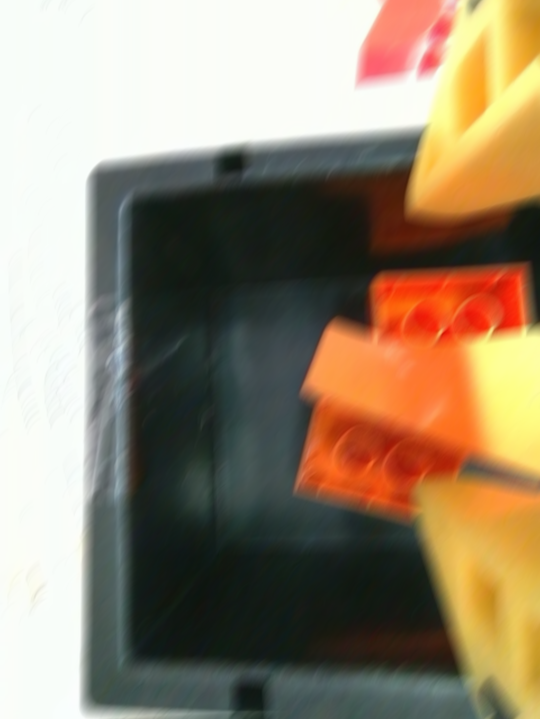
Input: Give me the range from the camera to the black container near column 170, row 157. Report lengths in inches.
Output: 4.0 in
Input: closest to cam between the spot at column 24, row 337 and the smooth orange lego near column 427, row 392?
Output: The smooth orange lego near column 427, row 392
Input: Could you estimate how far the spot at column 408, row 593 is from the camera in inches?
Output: 4.5 in
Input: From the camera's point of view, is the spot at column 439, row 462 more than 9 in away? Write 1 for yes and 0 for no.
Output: 0
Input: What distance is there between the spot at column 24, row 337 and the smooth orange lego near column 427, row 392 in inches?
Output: 6.5 in
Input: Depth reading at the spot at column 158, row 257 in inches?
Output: 4.5 in
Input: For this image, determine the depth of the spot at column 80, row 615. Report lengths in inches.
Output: 6.6 in
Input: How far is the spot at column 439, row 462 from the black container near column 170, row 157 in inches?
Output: 4.3 in
